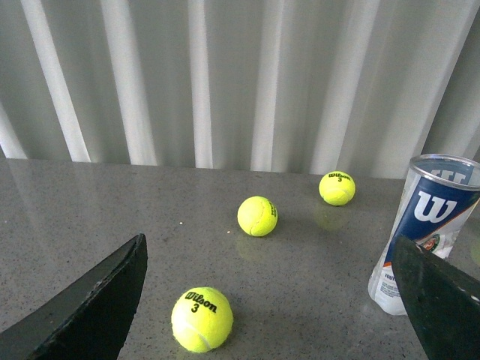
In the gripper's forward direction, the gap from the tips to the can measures 17.0 cm.
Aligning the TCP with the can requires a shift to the right.
